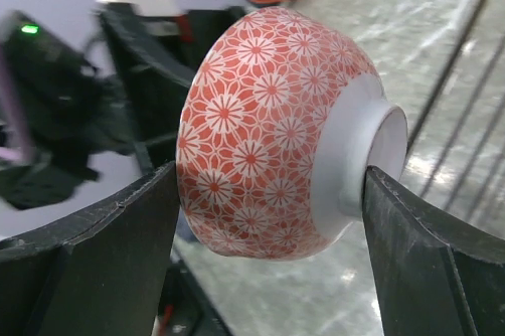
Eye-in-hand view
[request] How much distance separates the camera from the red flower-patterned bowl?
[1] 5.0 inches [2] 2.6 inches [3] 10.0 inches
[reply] [1]
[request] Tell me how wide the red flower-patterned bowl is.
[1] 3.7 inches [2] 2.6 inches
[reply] [1]
